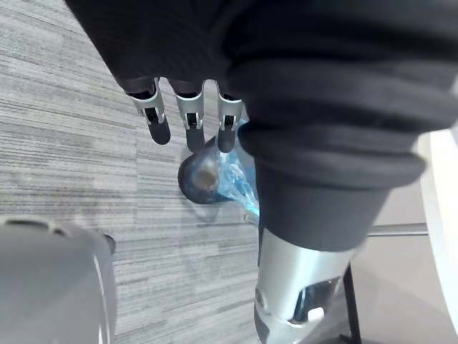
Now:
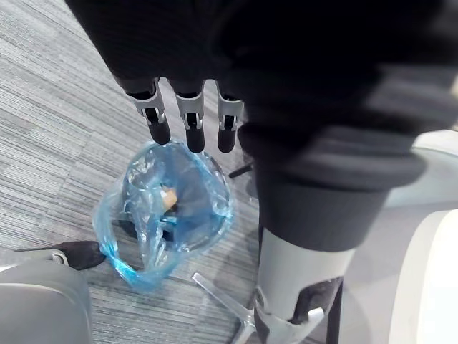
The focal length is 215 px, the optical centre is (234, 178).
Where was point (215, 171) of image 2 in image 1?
hidden
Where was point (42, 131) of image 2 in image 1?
[101, 141]
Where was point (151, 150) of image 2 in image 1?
hidden
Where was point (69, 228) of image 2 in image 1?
[156, 212]
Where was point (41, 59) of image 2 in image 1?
[63, 70]
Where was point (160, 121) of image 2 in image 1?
on the gripper
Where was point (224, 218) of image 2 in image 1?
hidden
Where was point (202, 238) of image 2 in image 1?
hidden
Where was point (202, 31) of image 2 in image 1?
on the gripper
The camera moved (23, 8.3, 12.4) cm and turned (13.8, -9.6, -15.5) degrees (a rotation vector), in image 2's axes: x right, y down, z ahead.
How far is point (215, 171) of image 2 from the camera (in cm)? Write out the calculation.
Same point in image 1: hidden, so can't triangulate
Depth by eye: about 48.0 cm
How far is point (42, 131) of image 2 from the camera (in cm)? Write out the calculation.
Same point in image 1: (101, 141)
Lens distortion: small
Corrected for the turn = (101, 141) rotated by (-13.8, 9.6, 15.5) degrees = (155, 167)
Shift in x = 155 - 42 = 113 px
Pixels from centre = 155 - 234 = -79 px
Depth = (focal length * move right - pixels from centre * move ahead) / shift = (215 * 23 - (-79) * 12.4) / 113 = (4945 - (-979.6)) / 113 = 5924.6 / 113 = 52.4 cm
